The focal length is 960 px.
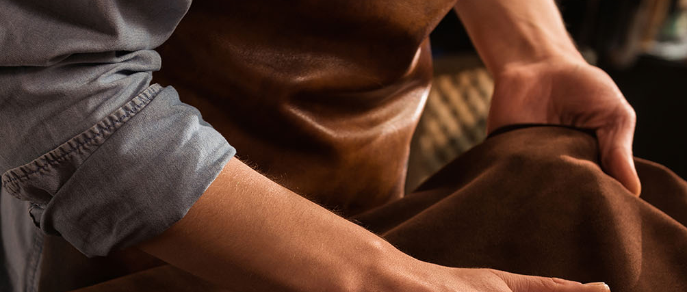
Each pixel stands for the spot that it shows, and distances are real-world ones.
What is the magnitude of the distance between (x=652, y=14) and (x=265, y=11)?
3545 millimetres

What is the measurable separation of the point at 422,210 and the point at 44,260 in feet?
1.40

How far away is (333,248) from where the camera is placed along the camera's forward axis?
2.67 feet

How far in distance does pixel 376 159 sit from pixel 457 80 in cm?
233

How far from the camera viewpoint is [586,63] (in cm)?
130

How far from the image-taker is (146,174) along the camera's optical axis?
2.49 feet

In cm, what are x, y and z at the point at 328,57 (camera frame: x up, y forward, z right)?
(10, 104, -2)

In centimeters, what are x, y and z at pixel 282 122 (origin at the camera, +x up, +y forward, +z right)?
(2, 103, -7)

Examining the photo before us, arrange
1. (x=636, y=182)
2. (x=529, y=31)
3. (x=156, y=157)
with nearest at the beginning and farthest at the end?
(x=156, y=157), (x=636, y=182), (x=529, y=31)

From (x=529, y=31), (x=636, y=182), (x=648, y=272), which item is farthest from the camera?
(x=529, y=31)

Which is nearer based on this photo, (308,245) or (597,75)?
(308,245)

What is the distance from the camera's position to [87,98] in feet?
2.44

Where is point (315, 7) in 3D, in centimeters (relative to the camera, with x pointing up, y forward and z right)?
(14, 100, -3)

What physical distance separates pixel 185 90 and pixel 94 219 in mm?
233

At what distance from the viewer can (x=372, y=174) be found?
45.9 inches

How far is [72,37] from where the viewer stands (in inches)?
28.8

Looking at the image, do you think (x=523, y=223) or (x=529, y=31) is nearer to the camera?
(x=523, y=223)

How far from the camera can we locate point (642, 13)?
4.10 metres

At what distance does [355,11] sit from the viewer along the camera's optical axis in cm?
102

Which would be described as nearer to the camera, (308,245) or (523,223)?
(308,245)

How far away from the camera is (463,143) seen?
142 inches

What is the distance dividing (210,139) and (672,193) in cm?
61

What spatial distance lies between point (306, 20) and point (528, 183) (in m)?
0.28
